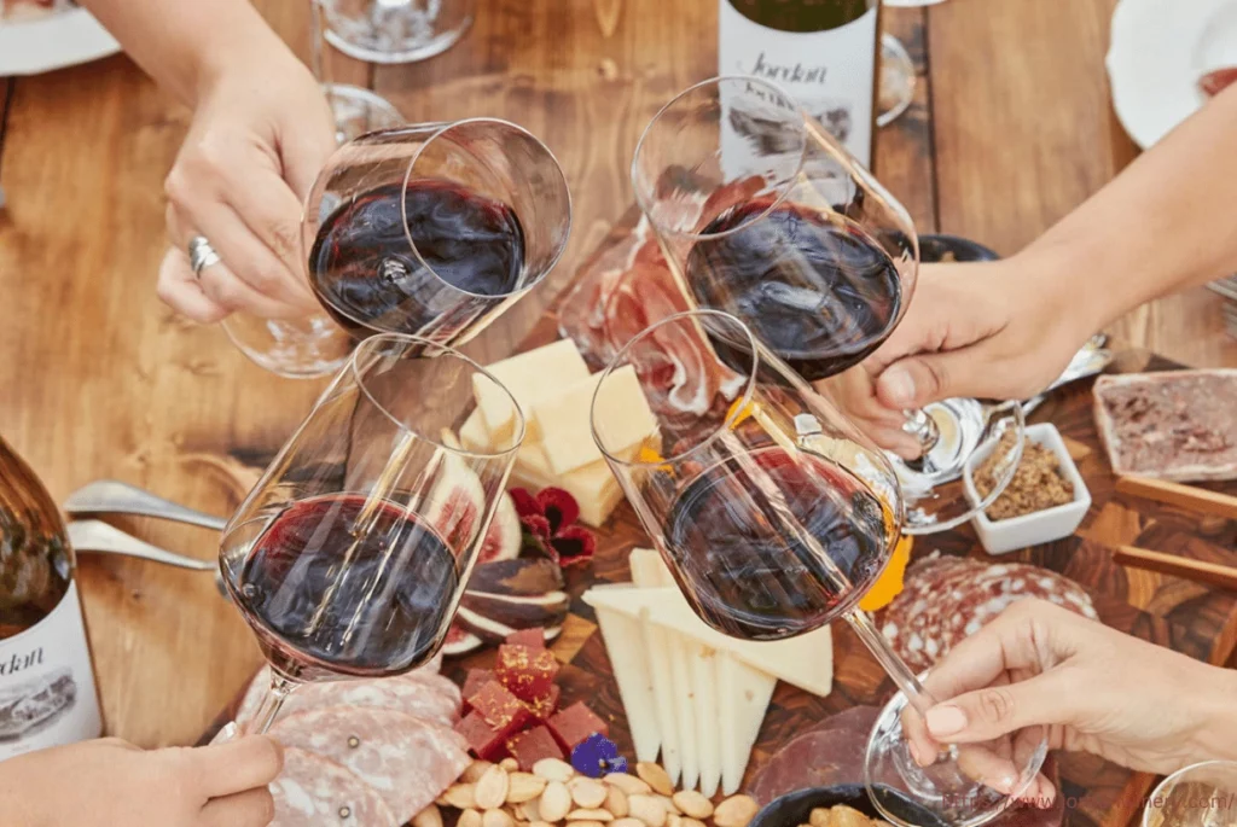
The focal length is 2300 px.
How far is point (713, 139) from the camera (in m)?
0.89
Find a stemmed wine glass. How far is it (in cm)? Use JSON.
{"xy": [806, 265], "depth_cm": 85.6}
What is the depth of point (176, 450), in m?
1.06
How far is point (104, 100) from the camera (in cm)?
119.1
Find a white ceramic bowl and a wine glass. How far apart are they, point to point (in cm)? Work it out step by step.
White ceramic bowl: pixel (1040, 518), depth ~ 99.5 cm
Wine glass: pixel (783, 528), depth ~ 79.6 cm
Gap across the image ~ 12.6 cm
Depth gap = 99.5 - 79.6 = 19.9 cm
Total distance = sqrt(gap across the image**2 + depth gap**2) = sqrt(12.6**2 + 19.9**2) = 23.6 cm
